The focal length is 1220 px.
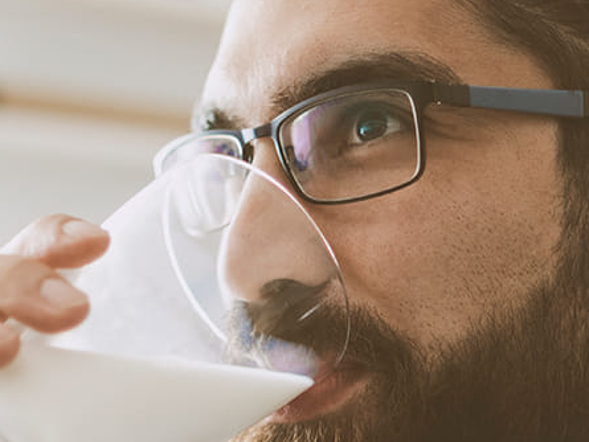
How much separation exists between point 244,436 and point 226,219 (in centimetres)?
20

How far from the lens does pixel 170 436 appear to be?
0.69 metres

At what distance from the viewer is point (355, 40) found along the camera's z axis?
1.04 m

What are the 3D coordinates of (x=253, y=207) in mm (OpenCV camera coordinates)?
(-27, -9, 788)

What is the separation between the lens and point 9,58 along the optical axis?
8.91 ft

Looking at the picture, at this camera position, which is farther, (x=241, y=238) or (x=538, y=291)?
(x=538, y=291)

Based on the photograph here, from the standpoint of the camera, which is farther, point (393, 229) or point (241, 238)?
point (393, 229)

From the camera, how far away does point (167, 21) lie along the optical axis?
292 cm

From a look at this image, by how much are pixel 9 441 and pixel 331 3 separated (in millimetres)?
558

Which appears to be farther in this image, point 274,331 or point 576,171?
point 576,171

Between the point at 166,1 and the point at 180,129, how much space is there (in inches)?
11.9

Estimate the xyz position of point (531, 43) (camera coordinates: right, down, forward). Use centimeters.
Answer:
(20, -15, 110)

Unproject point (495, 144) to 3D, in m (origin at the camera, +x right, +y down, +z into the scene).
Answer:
(0.16, -0.06, 1.04)

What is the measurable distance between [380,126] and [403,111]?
0.08 ft

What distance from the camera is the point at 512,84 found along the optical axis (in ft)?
3.53

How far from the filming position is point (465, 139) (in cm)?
103

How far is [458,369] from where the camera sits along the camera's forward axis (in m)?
0.96

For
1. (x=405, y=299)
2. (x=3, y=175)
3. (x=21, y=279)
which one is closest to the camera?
(x=21, y=279)

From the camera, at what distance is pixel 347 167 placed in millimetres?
995

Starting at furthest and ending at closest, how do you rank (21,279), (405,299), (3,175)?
(3,175) → (405,299) → (21,279)

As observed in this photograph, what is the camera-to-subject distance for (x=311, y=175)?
3.25 ft

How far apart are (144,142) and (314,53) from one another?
182 centimetres

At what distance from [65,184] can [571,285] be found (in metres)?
1.90
